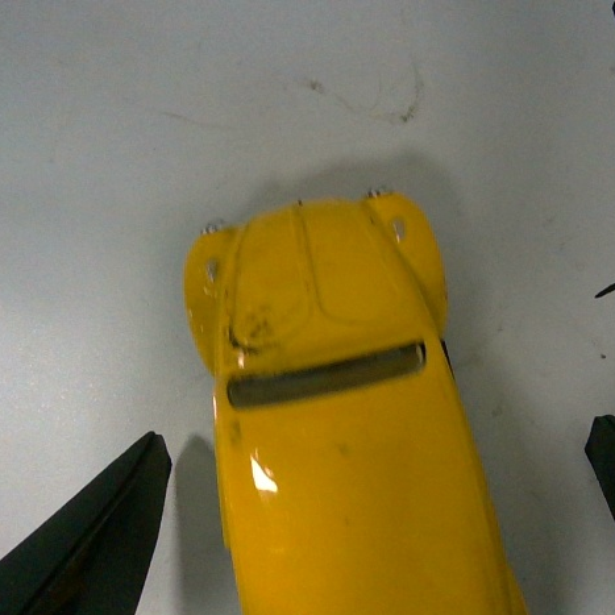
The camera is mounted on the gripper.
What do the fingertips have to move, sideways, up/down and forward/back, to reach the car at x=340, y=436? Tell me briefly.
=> 0.4 centimeters left, 1.6 centimeters up and 1.6 centimeters back, gripper frame.
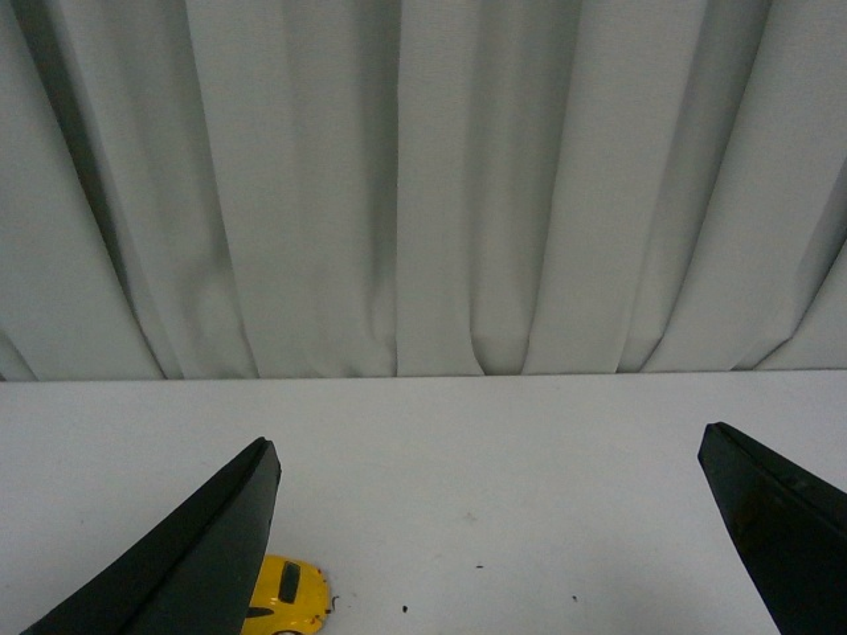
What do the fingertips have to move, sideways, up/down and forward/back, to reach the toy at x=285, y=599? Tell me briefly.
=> 9.1 centimeters left, 22.9 centimeters down and 11.2 centimeters forward, gripper frame.
